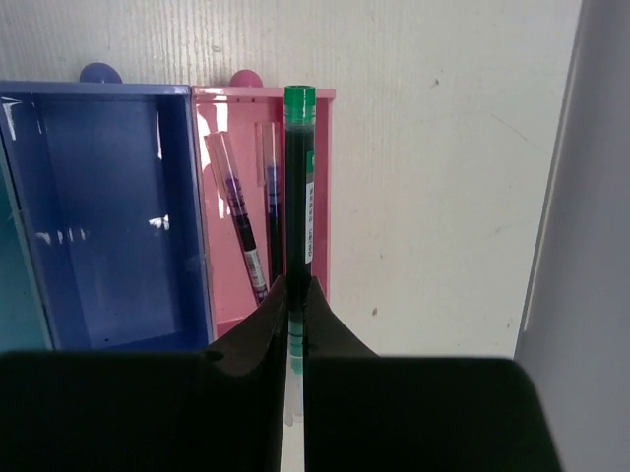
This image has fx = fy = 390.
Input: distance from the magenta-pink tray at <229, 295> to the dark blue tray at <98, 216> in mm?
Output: about 104 mm
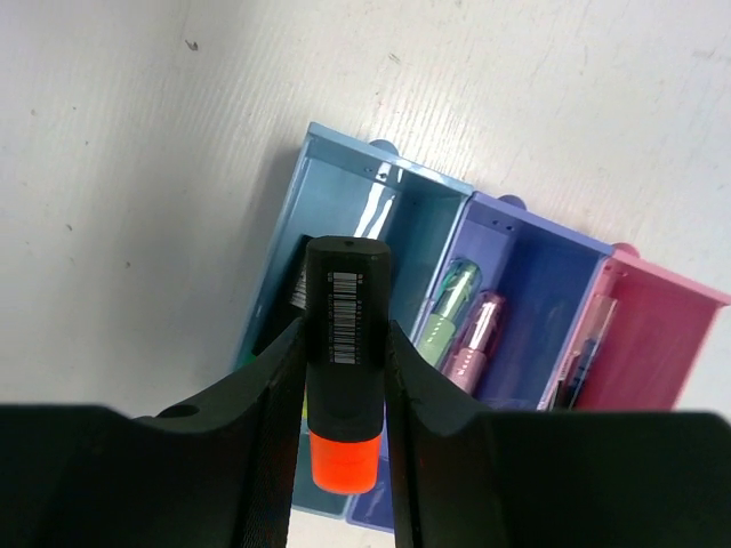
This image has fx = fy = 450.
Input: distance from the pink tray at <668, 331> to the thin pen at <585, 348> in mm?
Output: about 52 mm
